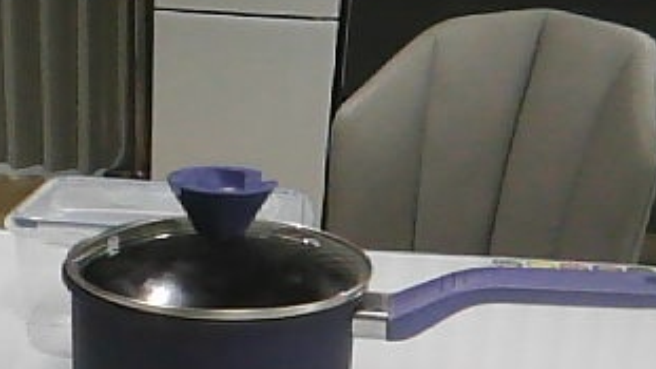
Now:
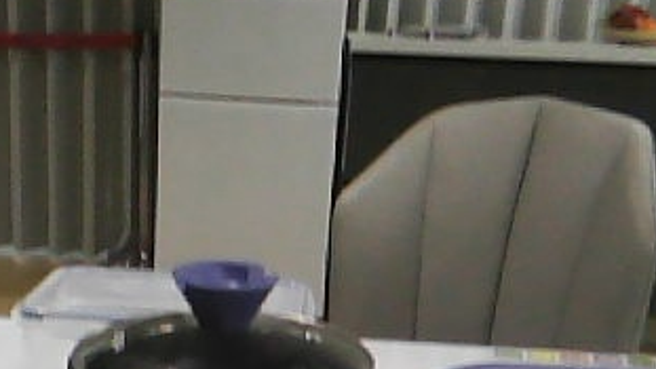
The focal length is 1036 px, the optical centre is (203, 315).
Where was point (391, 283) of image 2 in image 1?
[389, 199]
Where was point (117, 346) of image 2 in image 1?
[111, 251]
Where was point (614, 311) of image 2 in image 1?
[615, 222]
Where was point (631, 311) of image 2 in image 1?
[631, 223]
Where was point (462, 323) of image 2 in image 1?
[461, 235]
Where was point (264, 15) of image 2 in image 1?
out of view
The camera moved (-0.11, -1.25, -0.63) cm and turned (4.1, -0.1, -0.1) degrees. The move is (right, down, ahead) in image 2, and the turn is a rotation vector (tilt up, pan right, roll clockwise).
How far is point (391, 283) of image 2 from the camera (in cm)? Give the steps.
Same point in image 1: (389, 199)
Lens distortion: small
With the camera's turn undone = (389, 199) rotated by (-4.1, 0.1, 0.1) degrees = (390, 274)
Parallax in y = 274 - 283 = -9 px, too small to triangulate
Depth ≈ 162.5 cm
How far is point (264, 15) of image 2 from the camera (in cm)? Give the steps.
Same point in image 1: out of view, so can't triangulate
Depth ≈ 328.3 cm
